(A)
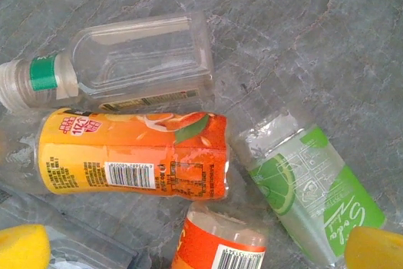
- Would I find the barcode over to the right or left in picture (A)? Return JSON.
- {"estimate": "left"}
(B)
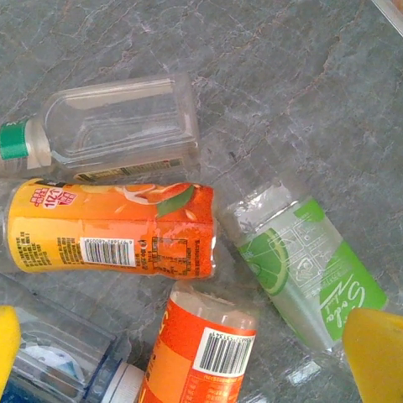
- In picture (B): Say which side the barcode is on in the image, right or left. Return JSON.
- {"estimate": "left"}
